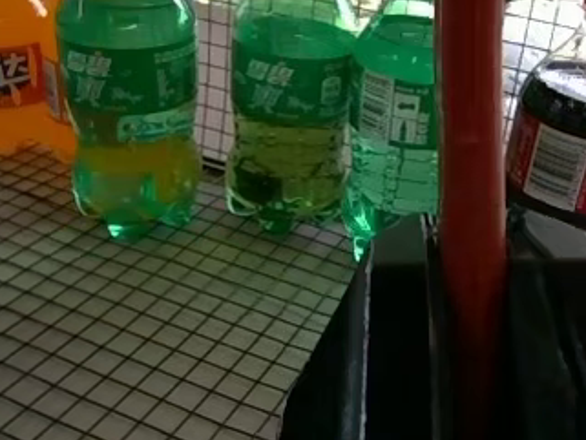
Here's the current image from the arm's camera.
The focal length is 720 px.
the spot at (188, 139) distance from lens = 340 millimeters
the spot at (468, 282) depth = 70 millimeters
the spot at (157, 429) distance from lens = 257 millimeters
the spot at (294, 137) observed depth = 327 millimeters
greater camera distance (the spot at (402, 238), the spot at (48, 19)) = the spot at (48, 19)
